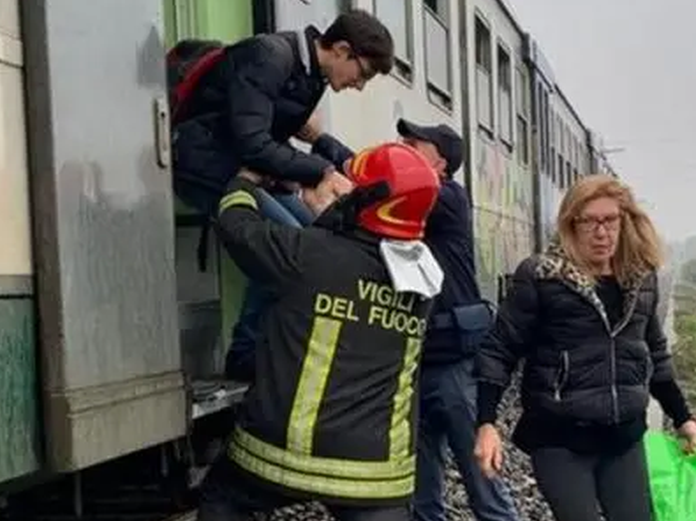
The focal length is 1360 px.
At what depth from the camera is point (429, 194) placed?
370cm

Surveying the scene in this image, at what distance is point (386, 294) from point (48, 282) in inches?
39.0

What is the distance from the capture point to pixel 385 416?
12.1 feet

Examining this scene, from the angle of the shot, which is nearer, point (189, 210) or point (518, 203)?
point (189, 210)

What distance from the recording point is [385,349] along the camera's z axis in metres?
3.70

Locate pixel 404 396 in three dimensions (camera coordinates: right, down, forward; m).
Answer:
(0.16, 0.38, 3.79)

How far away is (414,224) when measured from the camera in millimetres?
3692

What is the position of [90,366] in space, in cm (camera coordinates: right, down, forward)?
(-61, 25, 321)

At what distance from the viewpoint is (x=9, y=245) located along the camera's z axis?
295cm

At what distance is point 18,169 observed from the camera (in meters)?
3.00

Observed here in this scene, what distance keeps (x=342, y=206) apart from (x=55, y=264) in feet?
2.93

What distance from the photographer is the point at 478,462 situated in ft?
14.5

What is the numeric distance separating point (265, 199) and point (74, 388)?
1408 millimetres

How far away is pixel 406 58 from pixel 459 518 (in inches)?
99.4

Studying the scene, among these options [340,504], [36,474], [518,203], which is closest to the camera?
[36,474]

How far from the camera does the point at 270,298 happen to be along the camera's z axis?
440 centimetres

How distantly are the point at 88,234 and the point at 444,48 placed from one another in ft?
20.4

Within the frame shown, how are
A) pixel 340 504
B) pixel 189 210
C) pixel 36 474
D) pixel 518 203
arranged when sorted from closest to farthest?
1. pixel 36 474
2. pixel 340 504
3. pixel 189 210
4. pixel 518 203

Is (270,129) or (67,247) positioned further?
(270,129)

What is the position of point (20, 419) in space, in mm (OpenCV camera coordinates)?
(-713, 347, 2959)

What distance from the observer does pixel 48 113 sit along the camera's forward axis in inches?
120

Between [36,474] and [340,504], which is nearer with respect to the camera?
[36,474]

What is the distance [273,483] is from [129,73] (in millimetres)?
1155
